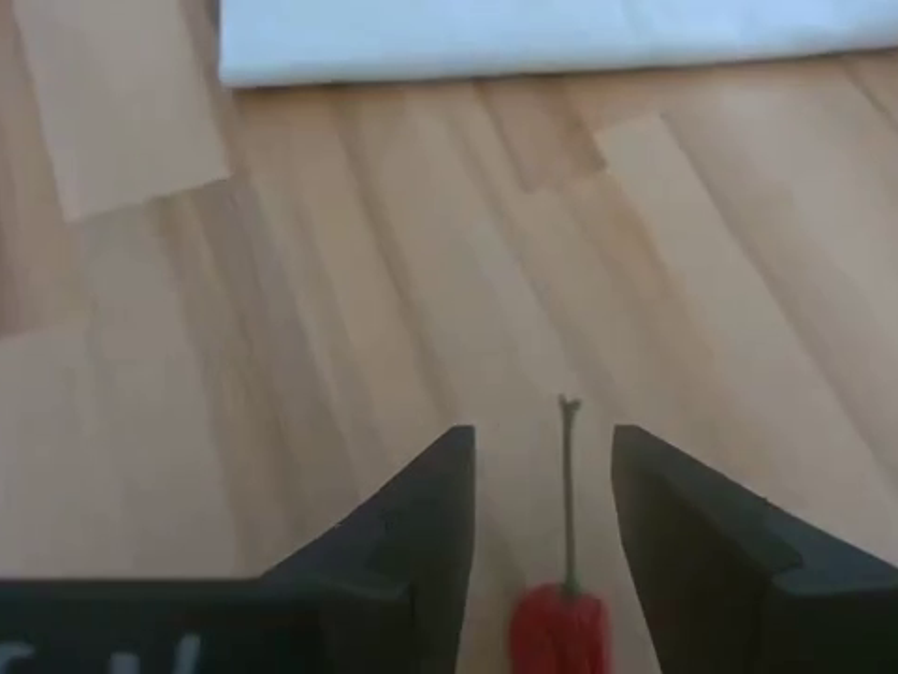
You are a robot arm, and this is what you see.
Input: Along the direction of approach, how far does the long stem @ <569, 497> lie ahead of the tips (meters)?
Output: around 0.018 m
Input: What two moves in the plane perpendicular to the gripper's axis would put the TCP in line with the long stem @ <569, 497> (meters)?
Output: right 0.006 m and down 0.024 m
